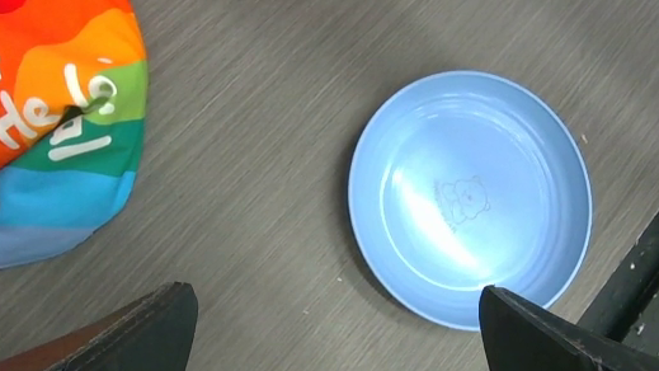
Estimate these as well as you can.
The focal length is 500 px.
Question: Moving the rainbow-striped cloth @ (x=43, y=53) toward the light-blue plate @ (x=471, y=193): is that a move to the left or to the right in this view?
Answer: Right

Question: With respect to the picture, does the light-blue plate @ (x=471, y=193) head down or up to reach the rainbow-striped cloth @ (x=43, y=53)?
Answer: Up

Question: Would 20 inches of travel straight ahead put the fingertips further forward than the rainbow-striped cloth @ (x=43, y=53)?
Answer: Yes

